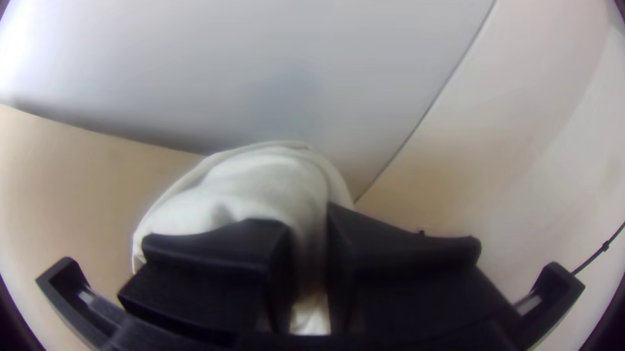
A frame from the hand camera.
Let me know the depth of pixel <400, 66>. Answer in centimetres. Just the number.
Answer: 39.3
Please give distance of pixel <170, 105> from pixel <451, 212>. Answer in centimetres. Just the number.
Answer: 68.2
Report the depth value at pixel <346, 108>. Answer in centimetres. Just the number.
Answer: 45.3
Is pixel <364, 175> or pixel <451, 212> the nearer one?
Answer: pixel <451, 212>
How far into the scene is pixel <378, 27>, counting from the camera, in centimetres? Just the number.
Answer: 33.4
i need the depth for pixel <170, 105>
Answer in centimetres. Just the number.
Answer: 38.1
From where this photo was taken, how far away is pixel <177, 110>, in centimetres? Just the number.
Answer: 39.3
